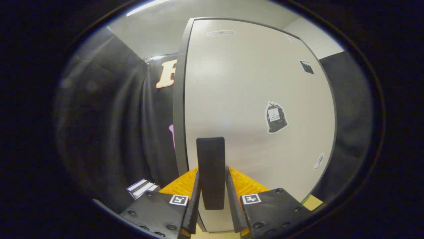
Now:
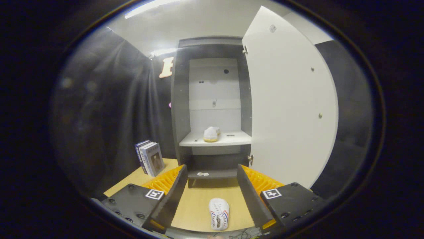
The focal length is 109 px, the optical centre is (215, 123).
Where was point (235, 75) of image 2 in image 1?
hidden
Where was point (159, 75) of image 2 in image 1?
[156, 84]
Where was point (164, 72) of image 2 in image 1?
[163, 80]
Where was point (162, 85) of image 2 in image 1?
[159, 98]
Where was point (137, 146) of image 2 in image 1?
[131, 191]
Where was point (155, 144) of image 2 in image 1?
[154, 187]
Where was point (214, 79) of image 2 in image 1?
hidden
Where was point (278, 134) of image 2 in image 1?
out of view
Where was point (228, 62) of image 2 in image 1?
hidden
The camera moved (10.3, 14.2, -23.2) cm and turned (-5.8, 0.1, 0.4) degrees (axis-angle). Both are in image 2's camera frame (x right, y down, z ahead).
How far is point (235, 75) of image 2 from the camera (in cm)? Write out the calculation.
In image 1: hidden, so can't triangulate
Estimated depth ≈ 68.3 cm
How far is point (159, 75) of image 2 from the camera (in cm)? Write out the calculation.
In image 1: (156, 84)
Lens distortion: too large to triangulate
Estimated depth ≈ 94.0 cm
